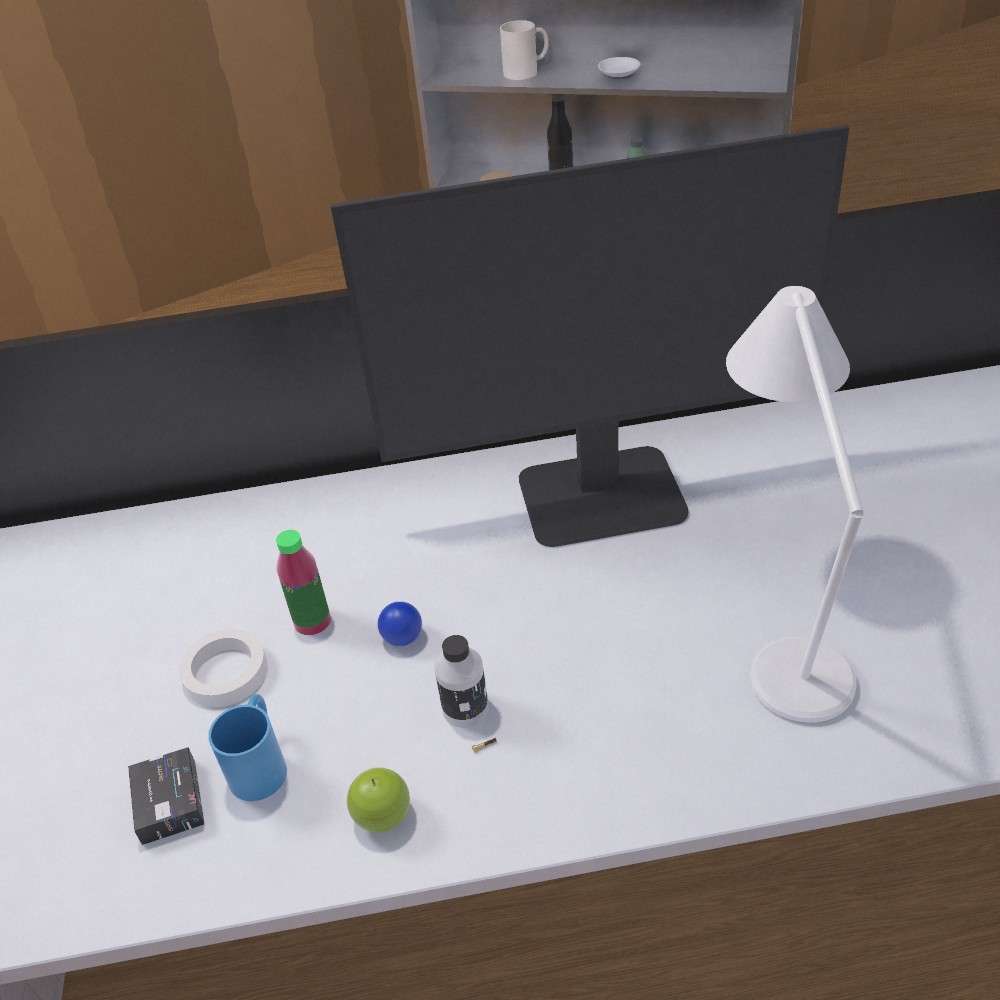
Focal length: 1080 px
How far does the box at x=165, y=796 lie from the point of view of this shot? 1.2 metres
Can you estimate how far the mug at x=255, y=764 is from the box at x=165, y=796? 0.1 metres
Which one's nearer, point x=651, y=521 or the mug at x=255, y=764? the mug at x=255, y=764
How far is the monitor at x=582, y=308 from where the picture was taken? 1.3 metres
